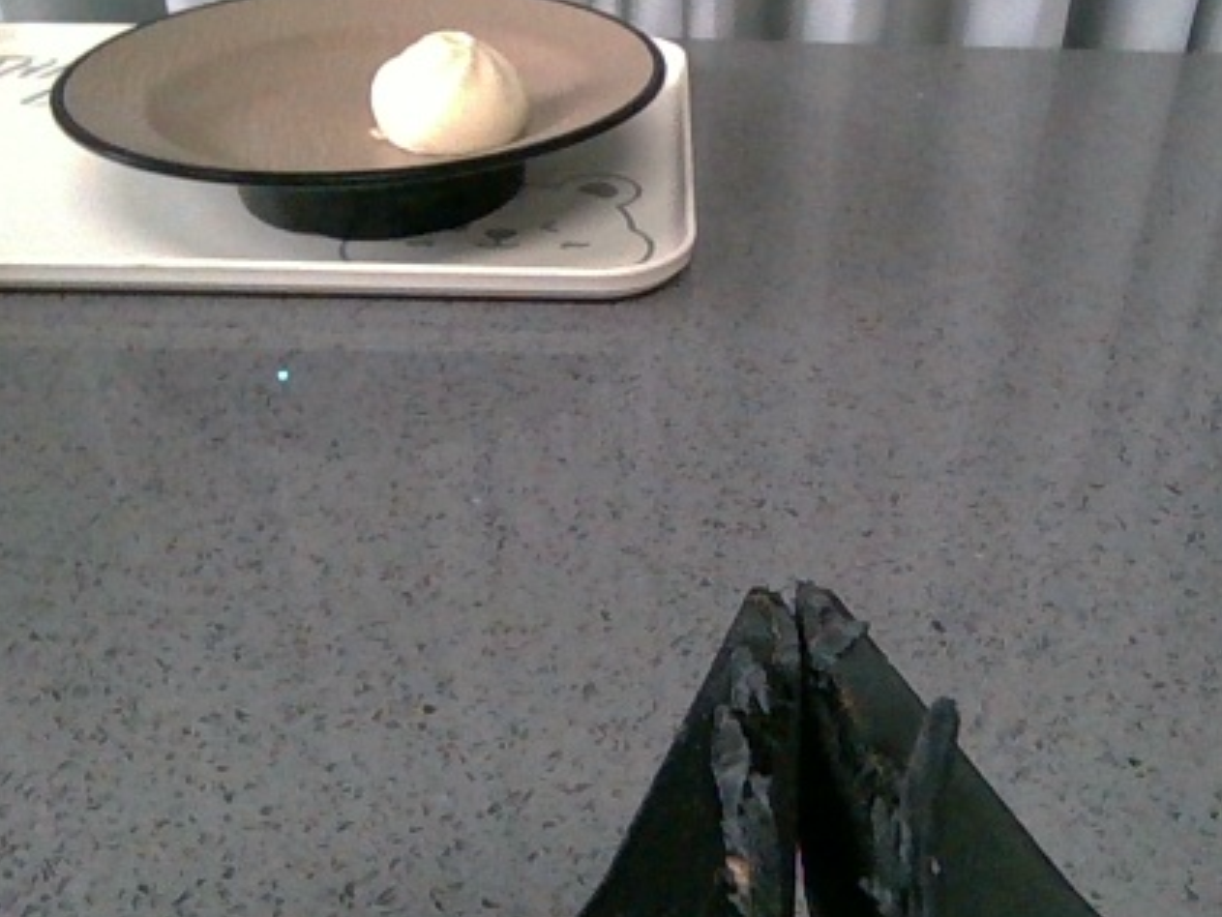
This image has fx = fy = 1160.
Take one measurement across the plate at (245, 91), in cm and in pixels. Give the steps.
True size ≈ 20.3 cm
Edges: (53, 111), (637, 111)
Apparent size = 637 - 53 = 584 px
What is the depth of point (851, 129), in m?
0.551
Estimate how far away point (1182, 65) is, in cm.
64.9
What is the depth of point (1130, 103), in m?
0.595
